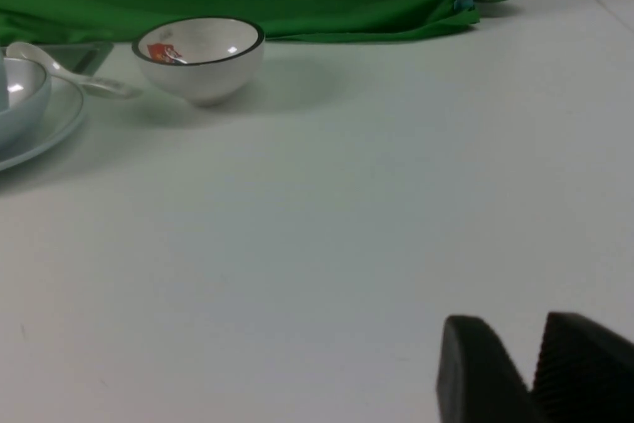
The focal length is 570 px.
The depth of the plain white spoon seen at [101, 86] is 52 cm.
Straight-line distance, the plain white spoon seen at [101, 86] to the bowl seen at [209, 72]: 13 cm.
To grasp the bowl seen at [209, 72], the gripper must open about 10 cm.
